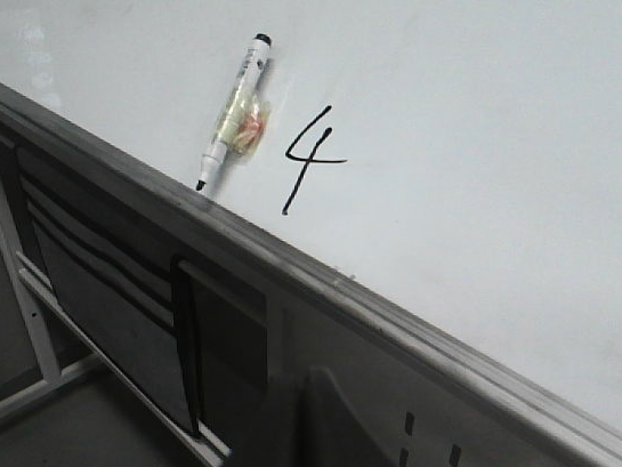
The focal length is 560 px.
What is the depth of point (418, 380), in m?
0.38
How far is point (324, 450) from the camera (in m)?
0.08
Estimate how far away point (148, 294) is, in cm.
64.3
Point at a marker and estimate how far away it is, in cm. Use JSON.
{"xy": [231, 119], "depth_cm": 41.5}
